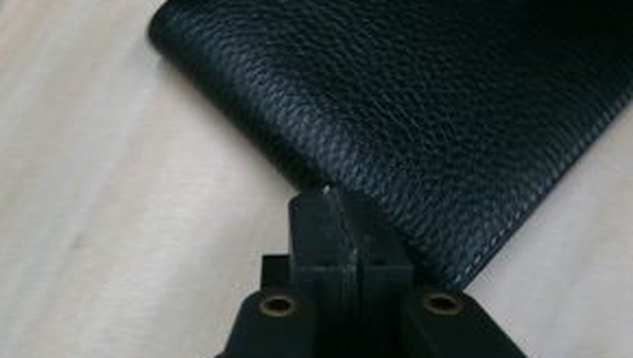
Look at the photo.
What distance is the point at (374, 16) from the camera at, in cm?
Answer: About 13.3 centimeters.
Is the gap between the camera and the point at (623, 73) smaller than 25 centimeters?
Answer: Yep.
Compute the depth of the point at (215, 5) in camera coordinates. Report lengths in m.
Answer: About 0.129 meters from the camera.
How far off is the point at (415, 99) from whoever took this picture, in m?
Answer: It's roughly 0.126 meters from the lens.
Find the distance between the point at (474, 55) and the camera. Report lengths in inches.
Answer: Around 5.2 inches.
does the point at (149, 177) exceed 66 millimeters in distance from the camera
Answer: Yep.
